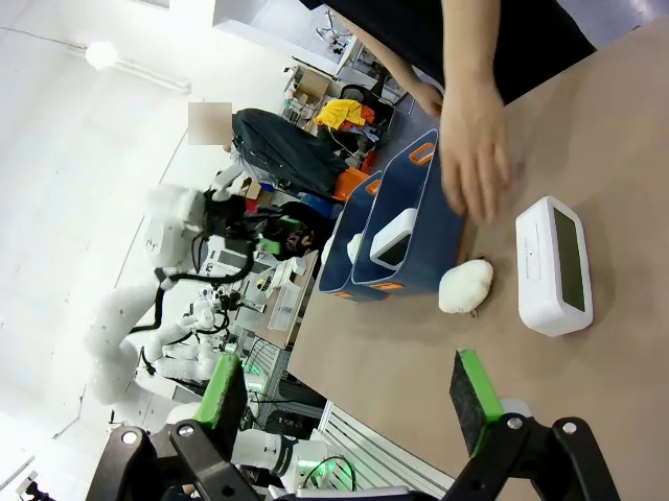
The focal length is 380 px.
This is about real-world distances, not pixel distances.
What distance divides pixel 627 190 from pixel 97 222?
505.5cm

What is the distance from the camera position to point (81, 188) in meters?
4.025

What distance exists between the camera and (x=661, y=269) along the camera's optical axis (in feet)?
0.831

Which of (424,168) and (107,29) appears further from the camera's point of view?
(107,29)

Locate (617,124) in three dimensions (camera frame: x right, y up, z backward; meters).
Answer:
(0.335, 0.159, -0.343)

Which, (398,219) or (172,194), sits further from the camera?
(172,194)

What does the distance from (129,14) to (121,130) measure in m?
1.583

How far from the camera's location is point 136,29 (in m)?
3.602

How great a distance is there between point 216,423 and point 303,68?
475.6cm

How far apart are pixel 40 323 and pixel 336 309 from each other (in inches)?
178.65

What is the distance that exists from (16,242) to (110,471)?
207.77 inches

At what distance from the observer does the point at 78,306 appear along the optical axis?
3928 millimetres

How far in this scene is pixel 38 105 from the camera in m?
3.723

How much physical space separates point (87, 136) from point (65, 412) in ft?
11.770

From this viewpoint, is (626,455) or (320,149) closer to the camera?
(626,455)

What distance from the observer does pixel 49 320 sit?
12.177 ft

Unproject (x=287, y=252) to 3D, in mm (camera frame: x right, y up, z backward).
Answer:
(-371, 45, -2946)

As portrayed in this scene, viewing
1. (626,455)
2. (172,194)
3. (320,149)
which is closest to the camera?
(626,455)

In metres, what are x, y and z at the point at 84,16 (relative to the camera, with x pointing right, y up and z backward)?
(-3.156, 3.038, -3.296)

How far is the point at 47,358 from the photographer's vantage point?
3635 millimetres

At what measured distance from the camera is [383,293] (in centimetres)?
75.5

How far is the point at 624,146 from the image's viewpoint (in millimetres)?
328

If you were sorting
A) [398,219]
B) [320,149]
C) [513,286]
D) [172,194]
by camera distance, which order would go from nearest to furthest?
[513,286] < [398,219] < [172,194] < [320,149]
